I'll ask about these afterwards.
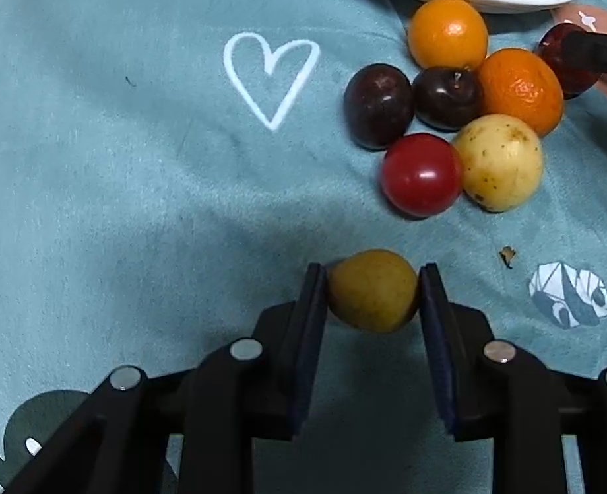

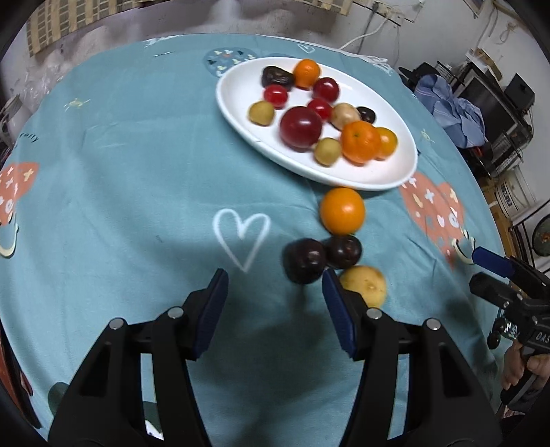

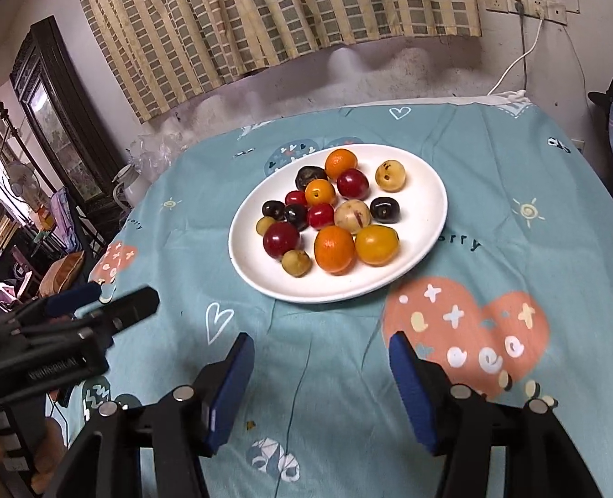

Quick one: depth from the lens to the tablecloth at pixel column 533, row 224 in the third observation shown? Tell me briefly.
Roughly 0.226 m from the viewpoint.
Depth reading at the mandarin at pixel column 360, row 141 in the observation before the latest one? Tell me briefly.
About 0.185 m from the camera.
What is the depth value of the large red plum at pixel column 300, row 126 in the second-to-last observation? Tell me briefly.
0.174 m or so.
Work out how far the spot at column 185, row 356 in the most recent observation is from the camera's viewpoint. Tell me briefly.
0.281 m.
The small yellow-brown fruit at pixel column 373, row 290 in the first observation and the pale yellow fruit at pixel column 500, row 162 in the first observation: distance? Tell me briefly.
Roughly 0.068 m in a straight line.
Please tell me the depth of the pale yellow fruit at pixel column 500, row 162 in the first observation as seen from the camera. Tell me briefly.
Estimated at 0.131 m.
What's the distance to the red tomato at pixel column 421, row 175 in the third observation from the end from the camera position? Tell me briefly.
0.133 m.
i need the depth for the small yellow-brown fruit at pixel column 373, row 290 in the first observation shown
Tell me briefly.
Roughly 0.115 m from the viewpoint.
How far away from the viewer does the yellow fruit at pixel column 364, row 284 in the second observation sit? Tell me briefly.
It's 0.130 m away.
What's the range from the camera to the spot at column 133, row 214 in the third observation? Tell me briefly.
Depth: 0.571 m.
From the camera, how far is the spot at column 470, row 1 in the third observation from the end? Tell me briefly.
I'd say 0.151 m.
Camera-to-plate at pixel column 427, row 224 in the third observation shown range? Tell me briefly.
It's roughly 0.271 m from the lens.
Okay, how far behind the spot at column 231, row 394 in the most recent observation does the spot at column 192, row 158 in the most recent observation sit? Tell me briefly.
By about 0.577 m.
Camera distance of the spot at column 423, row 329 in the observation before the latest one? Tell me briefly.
It's about 0.060 m away.
